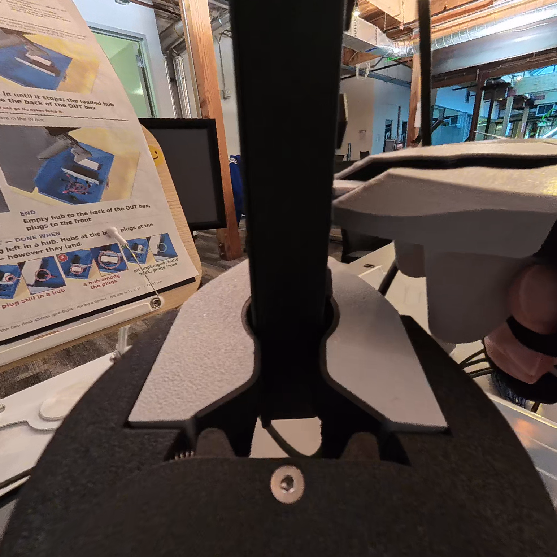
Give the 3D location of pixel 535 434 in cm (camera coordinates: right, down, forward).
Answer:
(18.8, 11.4, 20.2)

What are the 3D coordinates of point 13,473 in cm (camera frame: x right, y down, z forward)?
(-26.1, 19.3, 29.9)

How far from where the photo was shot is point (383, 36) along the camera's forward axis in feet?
15.79

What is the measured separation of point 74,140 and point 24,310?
0.588ft

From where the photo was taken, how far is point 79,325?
28.1 centimetres

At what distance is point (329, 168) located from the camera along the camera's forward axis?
63 mm

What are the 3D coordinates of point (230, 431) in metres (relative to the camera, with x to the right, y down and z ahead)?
(-0.012, 0.038, 0.072)

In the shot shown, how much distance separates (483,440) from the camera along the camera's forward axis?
58 millimetres

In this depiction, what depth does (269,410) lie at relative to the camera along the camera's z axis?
0.10 m

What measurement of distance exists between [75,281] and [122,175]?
0.426 ft

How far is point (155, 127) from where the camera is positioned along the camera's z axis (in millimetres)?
801

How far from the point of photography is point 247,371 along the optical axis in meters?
0.07

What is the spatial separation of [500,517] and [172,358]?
7.5 cm

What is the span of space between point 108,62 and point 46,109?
112mm

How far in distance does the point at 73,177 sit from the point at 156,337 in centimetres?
31.0

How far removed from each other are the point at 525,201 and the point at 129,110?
0.41 metres

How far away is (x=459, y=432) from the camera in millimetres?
59

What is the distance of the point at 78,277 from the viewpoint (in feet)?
0.98
